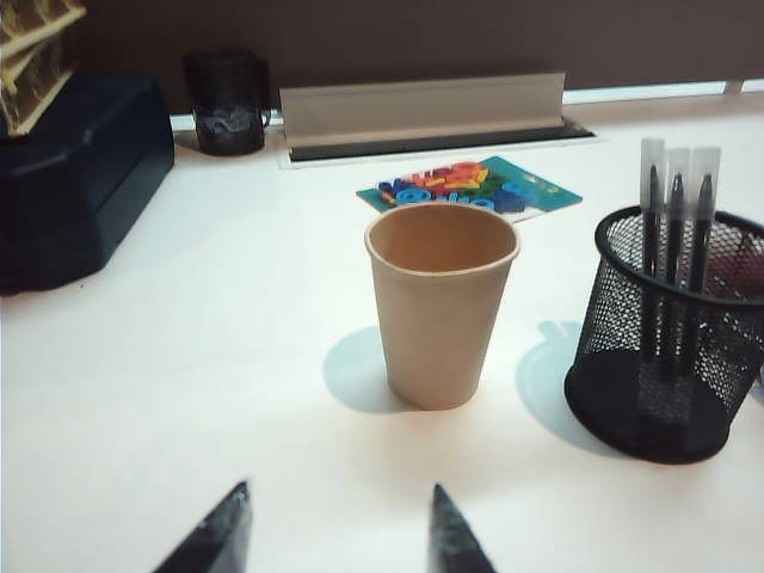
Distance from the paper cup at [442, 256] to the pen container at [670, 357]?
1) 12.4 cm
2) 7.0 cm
1)
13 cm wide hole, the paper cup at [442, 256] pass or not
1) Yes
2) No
1)
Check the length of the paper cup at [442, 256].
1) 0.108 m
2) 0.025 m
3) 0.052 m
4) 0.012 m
1)
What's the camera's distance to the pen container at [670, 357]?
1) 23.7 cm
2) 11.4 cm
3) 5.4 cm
1)
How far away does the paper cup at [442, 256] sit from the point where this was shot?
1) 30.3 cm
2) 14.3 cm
1)
